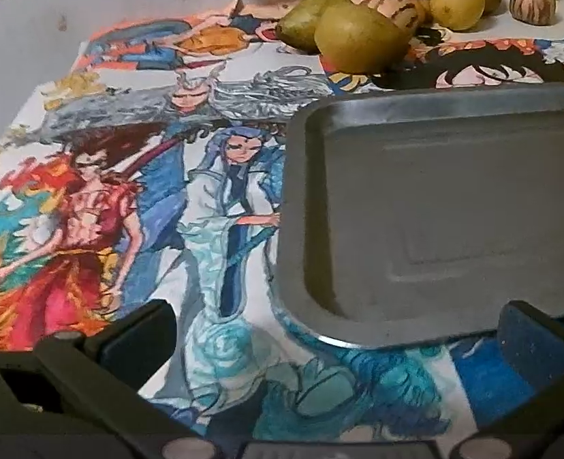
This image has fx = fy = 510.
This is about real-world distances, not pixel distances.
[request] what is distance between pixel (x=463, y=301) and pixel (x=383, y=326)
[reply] Approximately 0.044 m.
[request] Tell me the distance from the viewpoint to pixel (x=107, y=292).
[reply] Close to 0.226 m.
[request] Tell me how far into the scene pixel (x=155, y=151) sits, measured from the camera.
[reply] Approximately 0.298 m.
